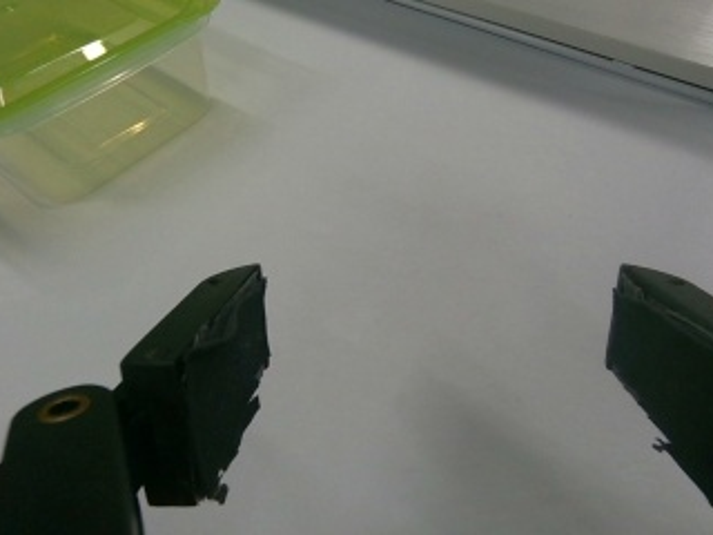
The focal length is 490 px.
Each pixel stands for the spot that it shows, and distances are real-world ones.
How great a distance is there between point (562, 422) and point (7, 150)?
0.26m

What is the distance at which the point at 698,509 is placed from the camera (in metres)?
0.12

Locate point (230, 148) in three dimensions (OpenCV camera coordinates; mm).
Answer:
(-55, -53, 219)

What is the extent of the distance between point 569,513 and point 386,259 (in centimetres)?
9.8

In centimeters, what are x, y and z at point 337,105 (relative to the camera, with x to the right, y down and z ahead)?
(-0.8, -7.6, 23.0)

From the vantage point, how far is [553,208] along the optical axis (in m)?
0.18

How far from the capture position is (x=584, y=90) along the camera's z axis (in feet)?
0.72

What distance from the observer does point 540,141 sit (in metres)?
0.20

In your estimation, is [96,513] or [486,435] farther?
[486,435]

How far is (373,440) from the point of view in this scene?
14.1 cm

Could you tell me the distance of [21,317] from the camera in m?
0.18

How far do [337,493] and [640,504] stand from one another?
0.269 ft

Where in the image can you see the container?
(45,56)

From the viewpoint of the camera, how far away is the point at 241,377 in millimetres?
84

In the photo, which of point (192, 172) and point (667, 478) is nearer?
point (667, 478)

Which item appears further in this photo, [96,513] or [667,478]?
[667,478]

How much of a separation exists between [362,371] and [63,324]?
0.345 feet

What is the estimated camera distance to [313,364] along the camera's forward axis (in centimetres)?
15.7
